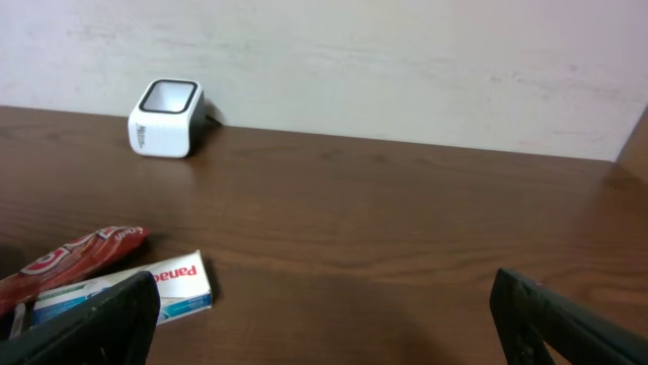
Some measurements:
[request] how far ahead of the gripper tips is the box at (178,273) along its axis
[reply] Around 5.5 inches.
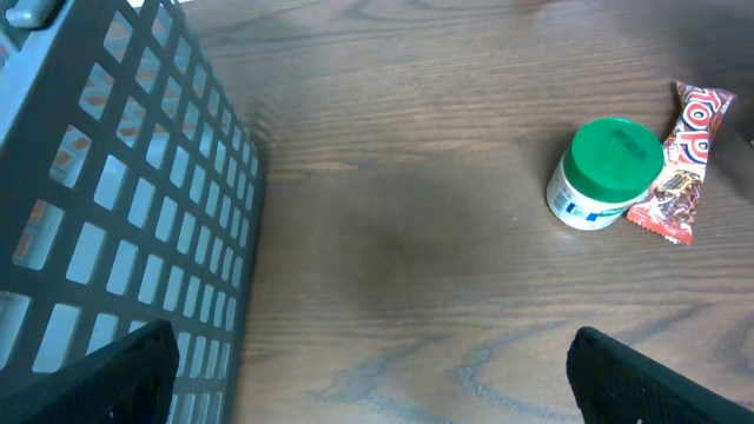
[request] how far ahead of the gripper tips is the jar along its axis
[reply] Around 7.9 inches.
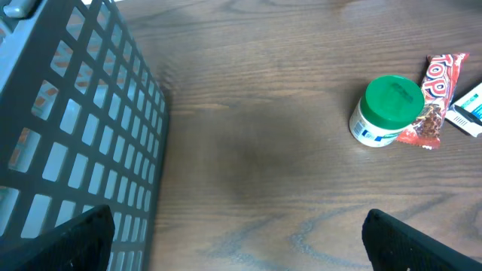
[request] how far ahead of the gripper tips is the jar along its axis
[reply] Around 7.9 inches.
